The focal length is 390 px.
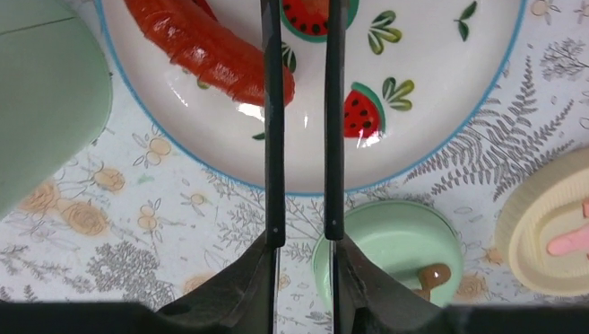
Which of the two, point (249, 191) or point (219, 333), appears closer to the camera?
point (219, 333)

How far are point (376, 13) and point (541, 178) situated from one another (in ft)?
0.506

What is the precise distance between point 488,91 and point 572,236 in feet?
0.435

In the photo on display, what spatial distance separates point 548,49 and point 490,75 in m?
0.046

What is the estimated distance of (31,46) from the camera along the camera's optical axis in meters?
0.169

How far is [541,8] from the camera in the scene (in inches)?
8.19

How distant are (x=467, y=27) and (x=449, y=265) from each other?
15.2 centimetres

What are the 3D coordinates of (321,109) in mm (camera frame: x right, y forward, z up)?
(16, 226, 33)

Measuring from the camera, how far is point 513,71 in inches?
8.81

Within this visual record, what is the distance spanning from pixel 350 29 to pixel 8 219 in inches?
10.29

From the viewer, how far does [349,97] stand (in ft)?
0.730

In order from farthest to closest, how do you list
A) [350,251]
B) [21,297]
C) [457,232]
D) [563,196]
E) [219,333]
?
[21,297], [457,232], [563,196], [350,251], [219,333]

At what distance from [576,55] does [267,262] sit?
0.734 ft

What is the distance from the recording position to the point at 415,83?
0.716 feet

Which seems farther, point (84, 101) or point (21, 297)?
point (21, 297)

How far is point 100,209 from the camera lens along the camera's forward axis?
268 millimetres

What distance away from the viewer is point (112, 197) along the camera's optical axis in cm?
26.4

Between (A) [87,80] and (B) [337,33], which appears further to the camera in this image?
(A) [87,80]

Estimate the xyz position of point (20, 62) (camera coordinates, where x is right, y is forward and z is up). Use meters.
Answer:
(-0.109, 0.159, 0.042)

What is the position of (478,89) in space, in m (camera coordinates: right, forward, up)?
(0.101, 0.210, 0.042)

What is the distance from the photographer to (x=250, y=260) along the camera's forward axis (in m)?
0.103

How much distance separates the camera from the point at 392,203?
262 millimetres

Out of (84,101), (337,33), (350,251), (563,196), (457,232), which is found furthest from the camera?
(457,232)
